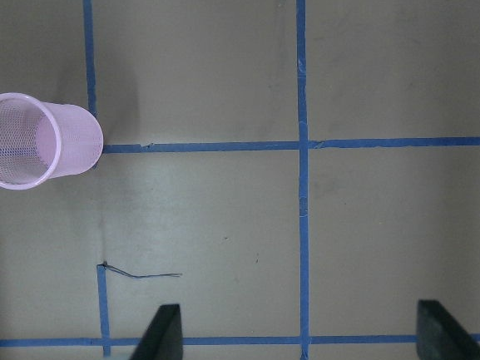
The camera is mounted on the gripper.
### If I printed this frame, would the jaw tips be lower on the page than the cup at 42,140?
yes

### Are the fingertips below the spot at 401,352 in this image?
no

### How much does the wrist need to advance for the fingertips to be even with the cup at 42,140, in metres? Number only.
0.30

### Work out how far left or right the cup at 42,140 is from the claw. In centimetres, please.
left 28

